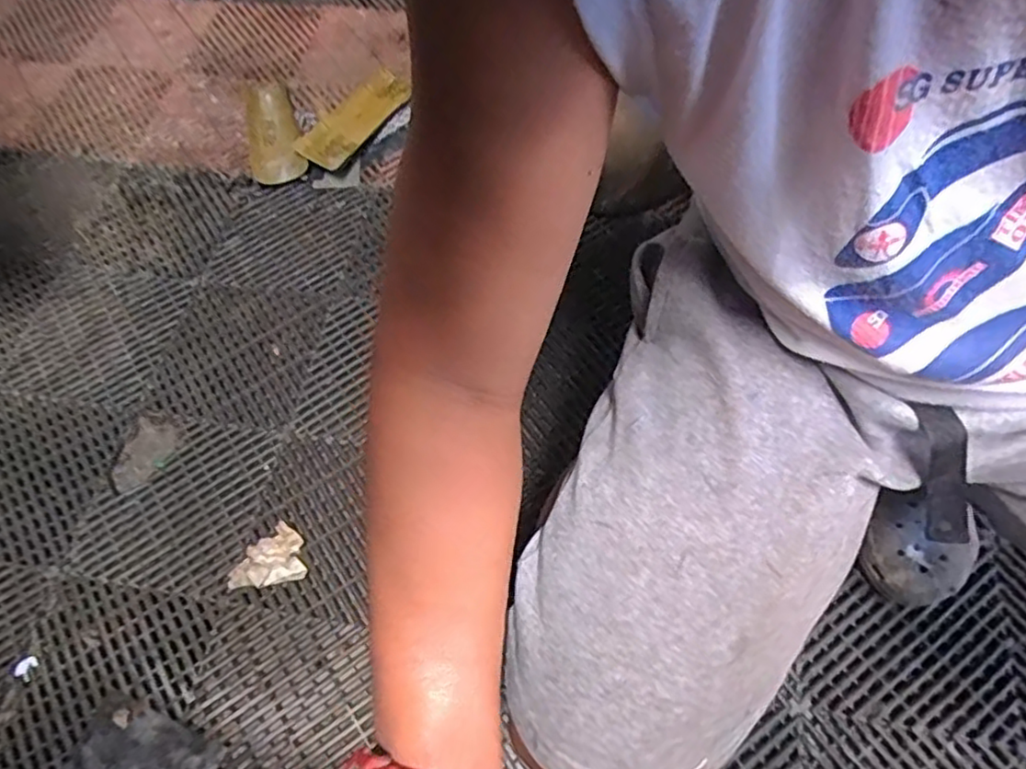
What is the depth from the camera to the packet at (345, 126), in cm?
101.4
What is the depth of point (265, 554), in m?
0.704
